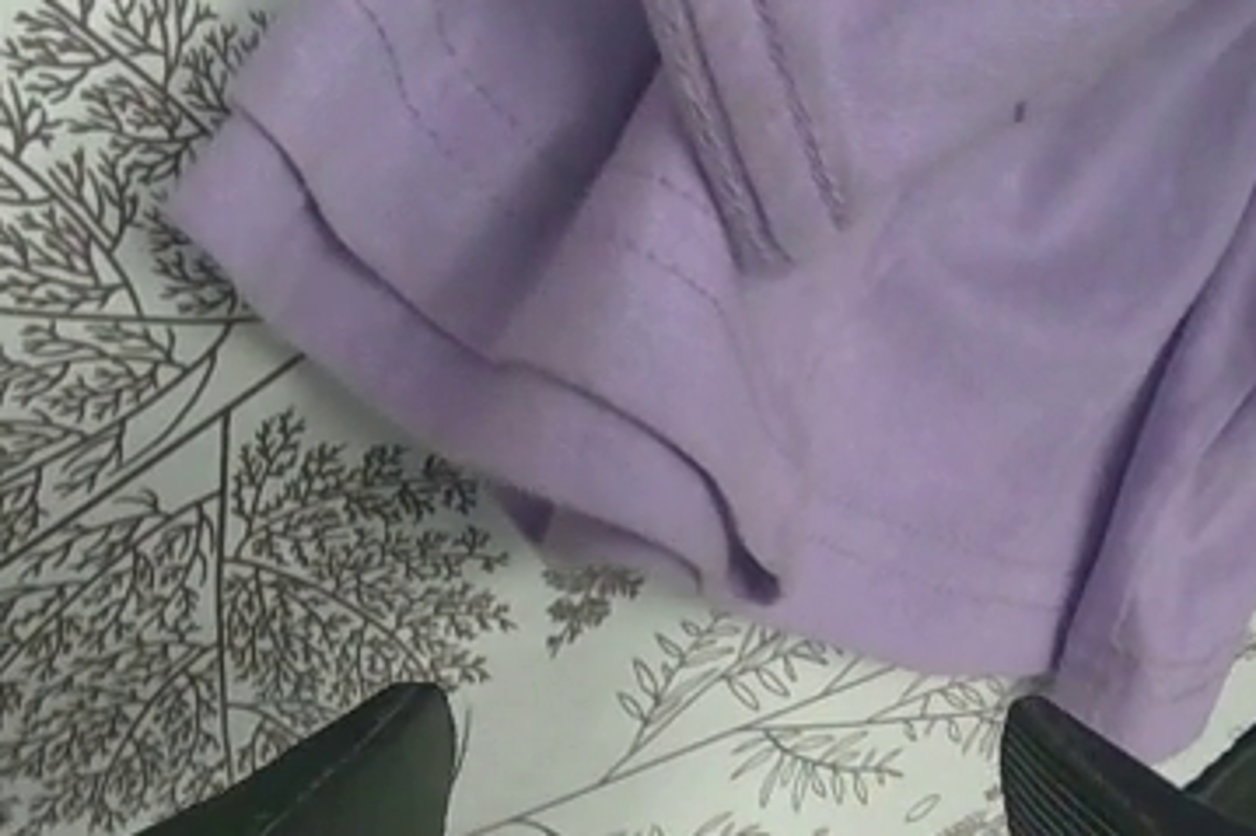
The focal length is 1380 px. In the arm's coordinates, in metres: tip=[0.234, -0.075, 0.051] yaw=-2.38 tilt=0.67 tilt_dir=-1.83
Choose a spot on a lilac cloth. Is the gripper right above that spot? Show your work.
Lilac cloth: pixel (890, 155)
Spot straight below the gripper: (545, 559)
Gap right in the picture ≈ 0.017 m
Gap up in the picture ≈ 0.060 m
Picture right, in the arm's axes = (cos(yaw), sin(yaw)) = (cos(-2.38), sin(-2.38)) = (-0.724, -0.690)
Picture up, in the arm's axes = (-sin(yaw), cos(yaw)) = (0.690, -0.724)
Move = gap right × picture right + gap up × picture up = 0.017 × (-0.724, -0.690) + 0.060 × (0.690, -0.724) = (0.029, -0.055) m
New position = tip + move = (0.234, -0.075) + (0.029, -0.055) = (0.263, -0.130) m
Length of the move = √(0.029² + (-0.055)²) = 0.062 m
Lined up (within 0.02 m)? 0.062 ≥ 0.02, so no
